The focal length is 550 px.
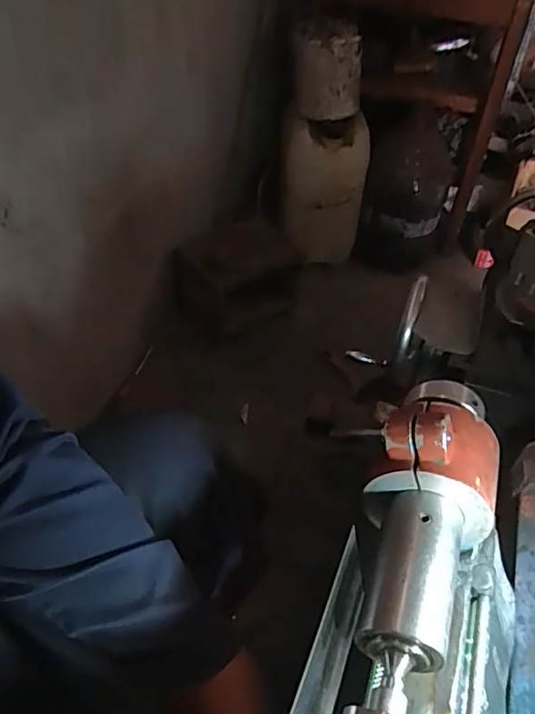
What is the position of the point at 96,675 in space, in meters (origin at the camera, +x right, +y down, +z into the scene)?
(-0.104, 0.195, 0.324)

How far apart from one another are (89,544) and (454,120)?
63.13 inches

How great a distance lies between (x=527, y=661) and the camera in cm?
40.3

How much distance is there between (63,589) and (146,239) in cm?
140.7

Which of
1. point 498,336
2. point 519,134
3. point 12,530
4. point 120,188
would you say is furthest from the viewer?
point 519,134

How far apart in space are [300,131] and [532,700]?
1407 millimetres

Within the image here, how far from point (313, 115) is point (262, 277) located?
43.7 cm

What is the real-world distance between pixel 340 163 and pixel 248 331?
51.0 centimetres

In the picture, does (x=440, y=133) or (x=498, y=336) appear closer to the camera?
(x=498, y=336)

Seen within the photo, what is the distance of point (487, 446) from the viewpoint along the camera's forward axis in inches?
13.51

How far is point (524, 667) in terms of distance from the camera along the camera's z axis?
15.73 inches

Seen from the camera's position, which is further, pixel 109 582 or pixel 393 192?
pixel 393 192

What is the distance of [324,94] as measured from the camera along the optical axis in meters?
1.452

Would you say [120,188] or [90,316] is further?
[120,188]

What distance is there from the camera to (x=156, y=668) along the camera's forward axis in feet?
1.036

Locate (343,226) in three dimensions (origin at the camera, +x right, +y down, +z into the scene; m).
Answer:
(0.224, -0.372, 1.644)

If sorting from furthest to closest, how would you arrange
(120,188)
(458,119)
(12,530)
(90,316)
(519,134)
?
1. (519,134)
2. (458,119)
3. (120,188)
4. (90,316)
5. (12,530)

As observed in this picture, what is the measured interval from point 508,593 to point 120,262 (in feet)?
3.989

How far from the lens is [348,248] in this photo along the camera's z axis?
5.608 ft

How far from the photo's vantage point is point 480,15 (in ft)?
4.712

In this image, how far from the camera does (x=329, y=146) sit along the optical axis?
1454 mm

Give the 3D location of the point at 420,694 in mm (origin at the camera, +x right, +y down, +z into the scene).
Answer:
(87, 193, 297)

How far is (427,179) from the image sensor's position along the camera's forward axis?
1587 mm
